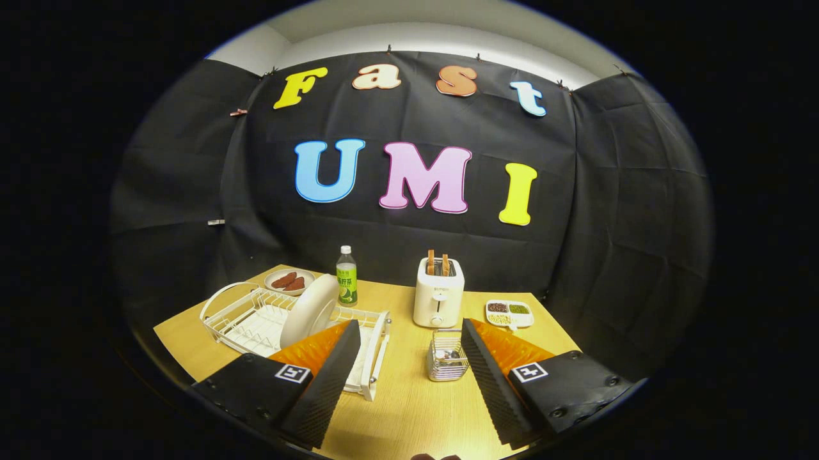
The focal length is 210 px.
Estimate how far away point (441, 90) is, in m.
0.753
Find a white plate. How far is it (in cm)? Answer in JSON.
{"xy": [277, 273], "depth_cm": 69.8}
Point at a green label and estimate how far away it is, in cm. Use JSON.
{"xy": [348, 276], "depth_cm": 57.3}
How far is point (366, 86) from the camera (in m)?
0.723
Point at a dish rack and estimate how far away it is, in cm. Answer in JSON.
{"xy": [257, 321], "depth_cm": 40.4}
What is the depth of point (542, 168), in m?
0.813
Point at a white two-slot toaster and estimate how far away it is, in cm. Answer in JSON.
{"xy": [439, 289], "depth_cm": 48.5}
